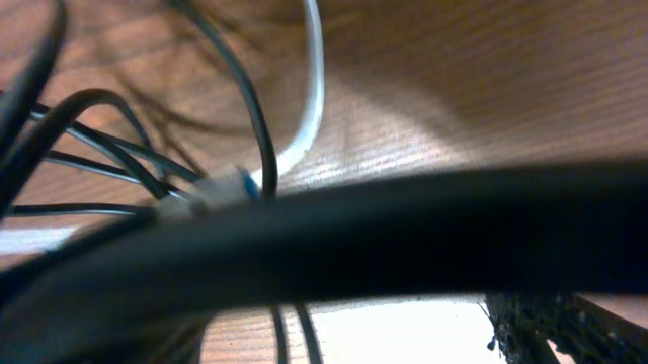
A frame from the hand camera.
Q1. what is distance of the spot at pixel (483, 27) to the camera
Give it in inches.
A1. 4.6in

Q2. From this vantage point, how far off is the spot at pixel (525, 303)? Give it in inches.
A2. 3.0in

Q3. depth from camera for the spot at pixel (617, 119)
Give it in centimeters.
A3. 11.9cm

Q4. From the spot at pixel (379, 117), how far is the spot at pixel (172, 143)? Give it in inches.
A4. 3.8in

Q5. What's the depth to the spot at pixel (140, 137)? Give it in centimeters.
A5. 15.8cm

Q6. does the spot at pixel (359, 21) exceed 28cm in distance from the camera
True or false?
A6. false

